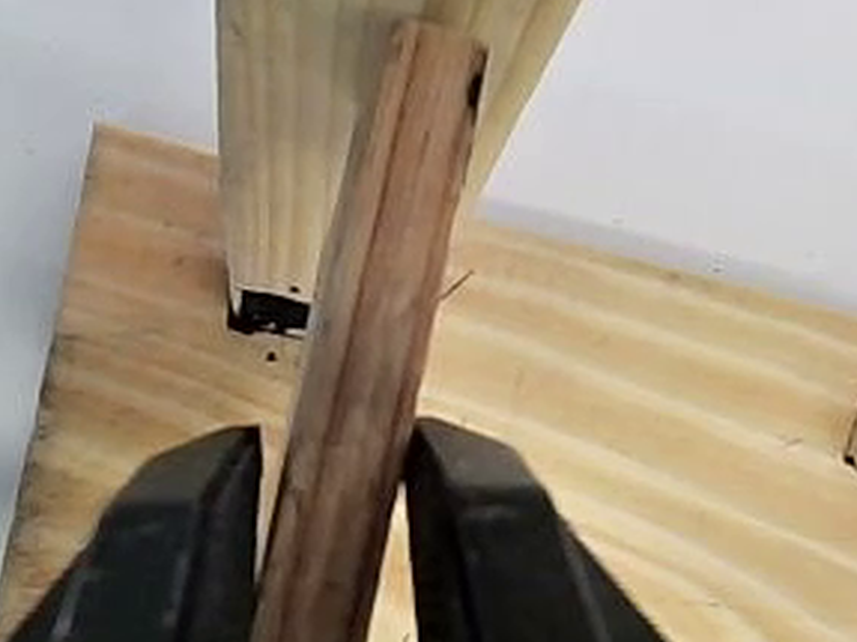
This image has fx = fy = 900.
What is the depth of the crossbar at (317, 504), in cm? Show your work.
Physical size ≈ 1.1 cm
Edge pixels: (277, 497), (389, 519)
Size in pixels = √((389 − 277)² + (519 − 497)²) = 114 px
Depth = focal length × physical size / size in pixels = 900 × 1.1 / 114 = 8.7 cm
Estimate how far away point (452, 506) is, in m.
0.08
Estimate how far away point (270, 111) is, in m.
0.12
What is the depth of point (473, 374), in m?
0.19
